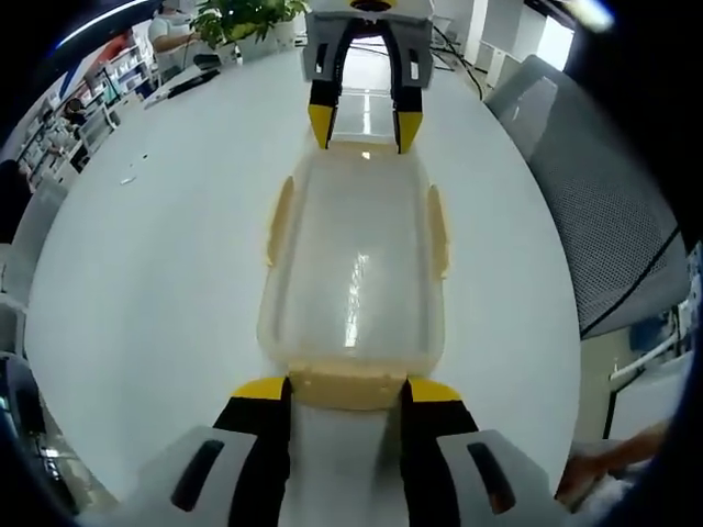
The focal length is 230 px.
Prompt: What's the range from the camera to the spot at pixel (252,148)? (in cm) Format: JSON
Response: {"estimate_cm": 21.4}

Prompt: What's the range from the camera to the spot at pixel (519,403)? (in cm) Format: JSON
Response: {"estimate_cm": 11.4}

Prompt: What's the range from the camera to the spot at pixel (476,284)? (in cm) Format: JSON
Response: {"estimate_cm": 15.1}

